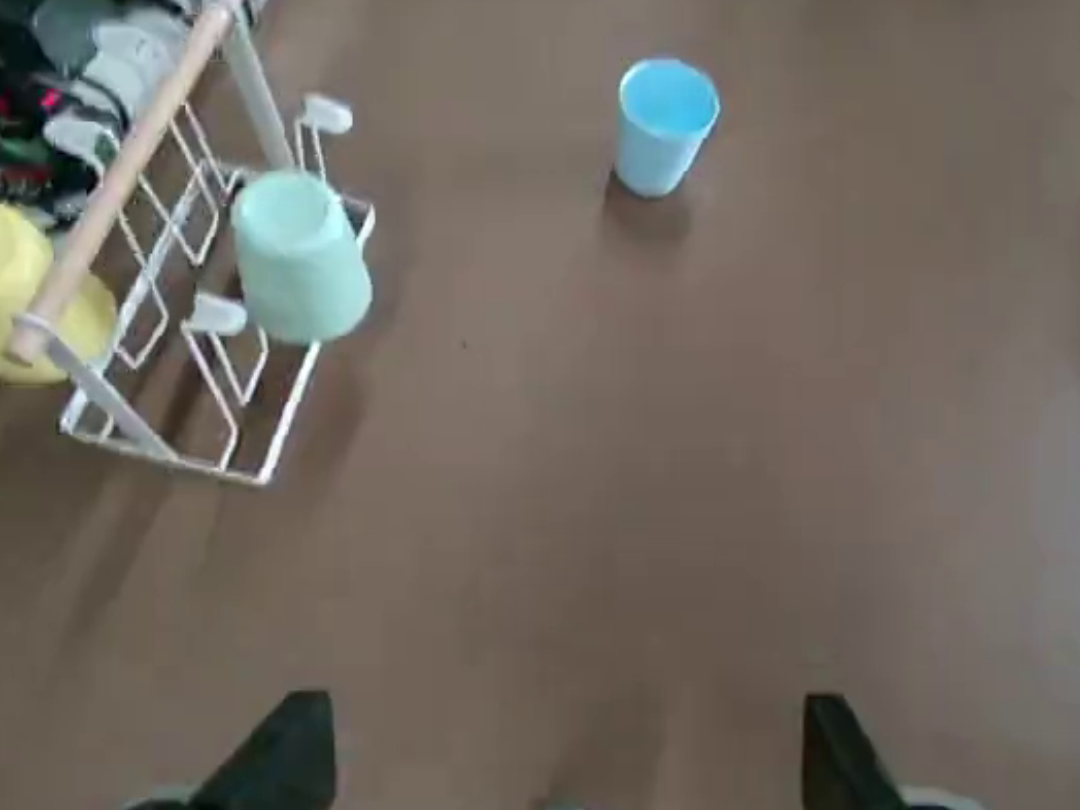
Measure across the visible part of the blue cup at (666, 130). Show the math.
Real span ≈ 10.3 cm
Edges: (662, 196), (672, 60)
Apparent span = sqrt((672 - 662)^2 + (196 - 60)^2) = 136 px
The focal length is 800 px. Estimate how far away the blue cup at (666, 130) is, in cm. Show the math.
Distance from the camera = focal length * real span / apparent span = 800 * 10.3 / 136 = 60.6 cm
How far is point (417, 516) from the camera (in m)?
0.54
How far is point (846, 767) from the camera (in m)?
0.12
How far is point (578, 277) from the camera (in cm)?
62.9
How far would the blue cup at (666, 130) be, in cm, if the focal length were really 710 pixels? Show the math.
Distance from the camera = focal length * real span / apparent span = 710 * 10.3 / 136 = 53.8 cm
